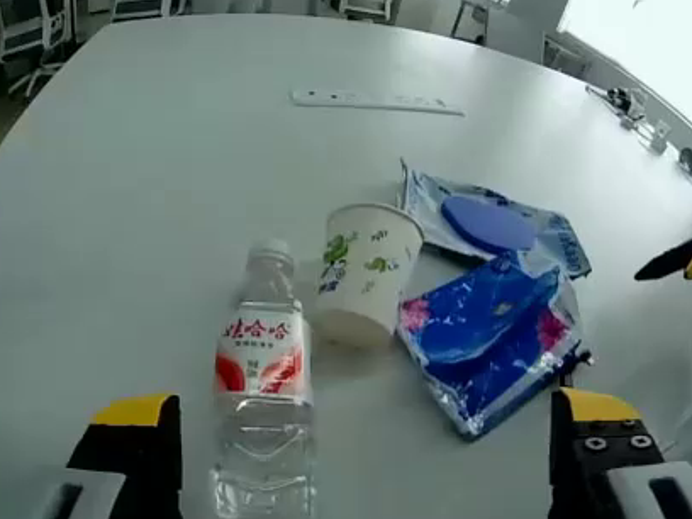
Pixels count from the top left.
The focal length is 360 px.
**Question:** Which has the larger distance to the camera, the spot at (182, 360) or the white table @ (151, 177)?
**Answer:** The white table @ (151, 177).

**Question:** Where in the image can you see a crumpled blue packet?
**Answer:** (491, 329)

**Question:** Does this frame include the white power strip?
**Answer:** Yes.

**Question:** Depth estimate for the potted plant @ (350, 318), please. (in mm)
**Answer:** No potted plant in this image.

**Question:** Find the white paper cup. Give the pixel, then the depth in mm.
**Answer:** (365, 275), 212 millimeters

